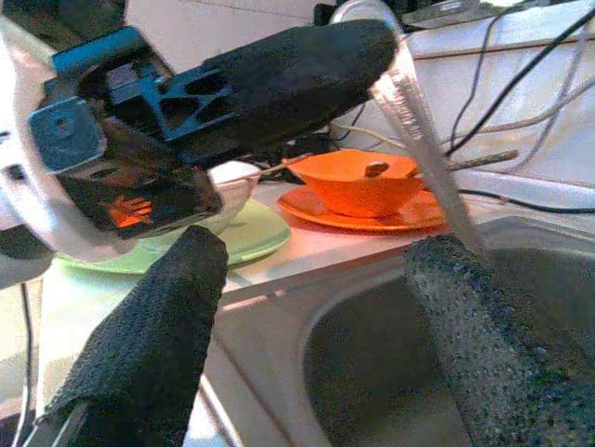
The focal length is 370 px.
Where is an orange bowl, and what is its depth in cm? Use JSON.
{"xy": [339, 196], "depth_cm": 40.9}
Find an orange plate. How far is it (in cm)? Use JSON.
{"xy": [420, 213], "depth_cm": 41.3}
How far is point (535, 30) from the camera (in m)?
0.437
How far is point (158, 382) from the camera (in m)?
0.061
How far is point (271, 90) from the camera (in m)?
0.113
